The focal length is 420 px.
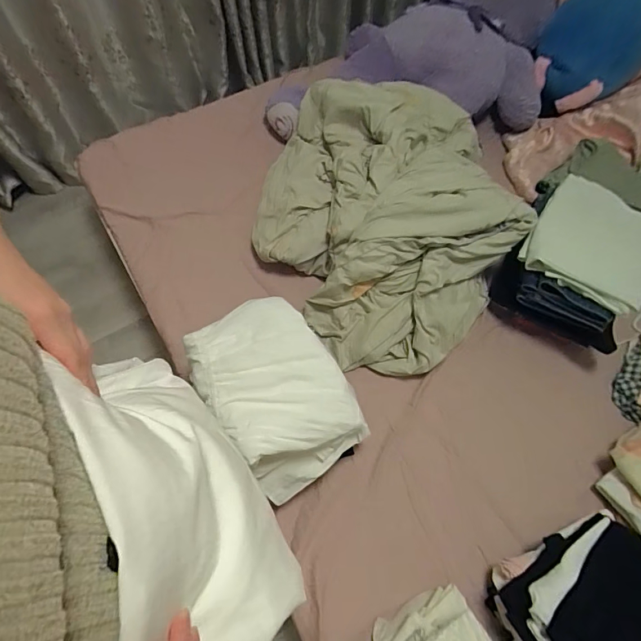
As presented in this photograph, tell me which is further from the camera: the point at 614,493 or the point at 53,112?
the point at 53,112

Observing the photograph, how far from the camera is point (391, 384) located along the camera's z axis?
39.42 inches

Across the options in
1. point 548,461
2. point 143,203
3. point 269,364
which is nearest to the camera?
point 269,364

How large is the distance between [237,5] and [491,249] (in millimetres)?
1228

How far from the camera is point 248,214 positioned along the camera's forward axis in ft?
3.847

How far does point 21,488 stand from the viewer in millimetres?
172

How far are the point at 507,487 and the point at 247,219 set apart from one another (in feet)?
3.084

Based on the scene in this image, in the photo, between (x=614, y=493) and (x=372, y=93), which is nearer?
(x=614, y=493)

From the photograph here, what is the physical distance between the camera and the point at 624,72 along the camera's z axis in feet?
4.251

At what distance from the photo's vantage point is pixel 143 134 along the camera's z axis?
4.345 ft

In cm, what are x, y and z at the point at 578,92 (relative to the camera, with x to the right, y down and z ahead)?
(83.0, -73.6, 133.9)

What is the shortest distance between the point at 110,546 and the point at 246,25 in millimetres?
1708

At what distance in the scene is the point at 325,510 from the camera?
2.944 feet

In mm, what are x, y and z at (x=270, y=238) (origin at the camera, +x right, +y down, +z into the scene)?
(-131, -215, 1092)

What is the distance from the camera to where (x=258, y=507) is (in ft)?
1.206

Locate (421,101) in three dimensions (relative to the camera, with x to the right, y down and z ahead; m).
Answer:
(0.268, -0.584, 1.109)

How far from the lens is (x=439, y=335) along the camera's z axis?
0.972 metres

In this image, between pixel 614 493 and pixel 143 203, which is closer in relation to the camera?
pixel 614 493

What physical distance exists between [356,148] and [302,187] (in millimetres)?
171

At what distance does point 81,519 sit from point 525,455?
0.986m

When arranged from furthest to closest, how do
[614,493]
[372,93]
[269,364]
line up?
[372,93]
[614,493]
[269,364]

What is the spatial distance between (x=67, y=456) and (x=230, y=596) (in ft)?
0.542

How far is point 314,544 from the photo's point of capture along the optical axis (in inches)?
33.83
